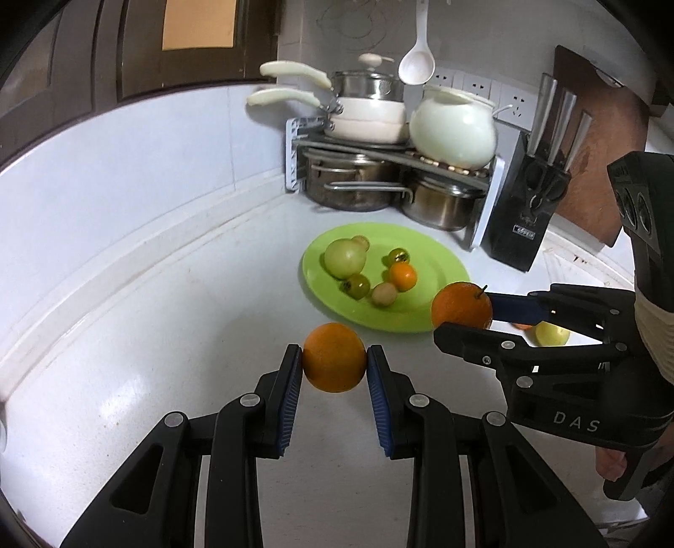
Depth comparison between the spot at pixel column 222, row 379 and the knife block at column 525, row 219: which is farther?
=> The knife block at column 525, row 219.
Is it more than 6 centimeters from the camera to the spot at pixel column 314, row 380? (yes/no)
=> Yes.
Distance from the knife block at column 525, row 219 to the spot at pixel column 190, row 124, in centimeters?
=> 55.2 centimeters.
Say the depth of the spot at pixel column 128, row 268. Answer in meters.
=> 0.291 meters.
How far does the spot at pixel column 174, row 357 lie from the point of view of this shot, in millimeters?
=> 223 millimeters.
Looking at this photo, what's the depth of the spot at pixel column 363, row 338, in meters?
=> 0.259 meters.
